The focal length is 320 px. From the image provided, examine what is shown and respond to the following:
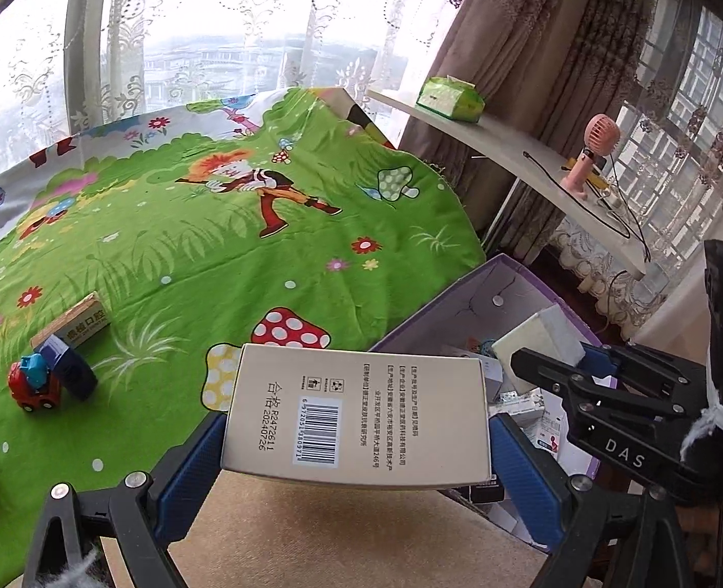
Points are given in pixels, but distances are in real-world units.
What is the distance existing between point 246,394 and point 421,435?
65mm

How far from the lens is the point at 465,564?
10.2 centimetres

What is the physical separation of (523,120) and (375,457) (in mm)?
1342

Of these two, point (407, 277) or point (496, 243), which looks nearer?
point (407, 277)

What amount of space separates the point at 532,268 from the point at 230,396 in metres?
1.778

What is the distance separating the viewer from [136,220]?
312 mm

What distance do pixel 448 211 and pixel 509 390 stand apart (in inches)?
10.24

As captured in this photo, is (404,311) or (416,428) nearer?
(416,428)

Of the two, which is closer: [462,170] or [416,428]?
[416,428]

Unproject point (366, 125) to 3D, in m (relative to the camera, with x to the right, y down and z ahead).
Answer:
(0.008, -0.263, 0.445)

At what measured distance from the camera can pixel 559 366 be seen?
0.458 ft

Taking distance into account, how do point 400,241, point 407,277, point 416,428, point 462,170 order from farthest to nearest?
point 462,170, point 400,241, point 407,277, point 416,428

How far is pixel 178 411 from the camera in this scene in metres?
0.186

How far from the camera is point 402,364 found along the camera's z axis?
0.381 feet

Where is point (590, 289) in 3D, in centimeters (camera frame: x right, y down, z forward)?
(123.3, -5.3, 138.8)

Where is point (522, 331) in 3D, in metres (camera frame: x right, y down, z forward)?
(0.094, 0.020, 0.166)

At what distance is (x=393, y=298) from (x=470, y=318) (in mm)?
218

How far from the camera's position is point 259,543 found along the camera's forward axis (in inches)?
3.98

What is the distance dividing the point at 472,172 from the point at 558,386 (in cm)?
124.8

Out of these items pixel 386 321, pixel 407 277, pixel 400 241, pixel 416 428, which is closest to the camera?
pixel 416 428

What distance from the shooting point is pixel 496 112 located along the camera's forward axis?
0.990 metres

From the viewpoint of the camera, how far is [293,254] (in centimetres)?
32.0

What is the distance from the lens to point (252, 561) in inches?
3.62
